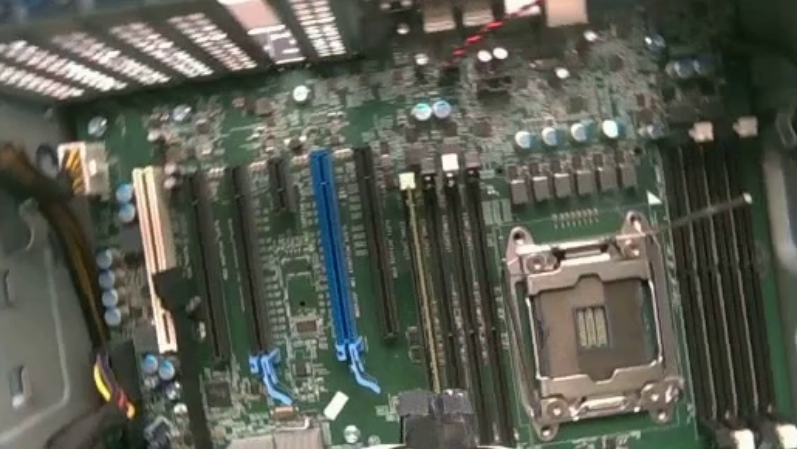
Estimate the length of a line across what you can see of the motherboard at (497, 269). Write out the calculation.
True size ≈ 31.9 cm
Endpoints: (108, 322), (766, 234)
Size in pixels = √((766 − 108)² + (322 − 234)²) = 664 px
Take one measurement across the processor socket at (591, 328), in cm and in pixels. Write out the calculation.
True size ≈ 8.3 cm
Endpoints: (579, 242), (604, 415)
Size in pixels = √((604 − 579)² + (415 − 242)²) = 175 px
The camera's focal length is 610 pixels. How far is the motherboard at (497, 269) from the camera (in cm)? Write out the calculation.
Distance from the camera = focal length × true size / size in pixels = 610 × 31.9 / 664 = 29.3 cm
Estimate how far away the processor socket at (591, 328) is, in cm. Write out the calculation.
Distance from the camera = focal length × true size / size in pixels = 610 × 8.3 / 175 = 28.9 cm
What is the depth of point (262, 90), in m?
0.295
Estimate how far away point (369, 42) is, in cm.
29.4
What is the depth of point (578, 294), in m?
0.290
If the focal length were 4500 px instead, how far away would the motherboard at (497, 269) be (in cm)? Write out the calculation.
Distance from the camera = focal length × true size / size in pixels = 4500 × 31.9 / 664 = 216.2 cm
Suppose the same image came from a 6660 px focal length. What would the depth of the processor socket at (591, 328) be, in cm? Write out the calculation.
Distance from the camera = focal length × true size / size in pixels = 6660 × 8.3 / 175 = 315.9 cm
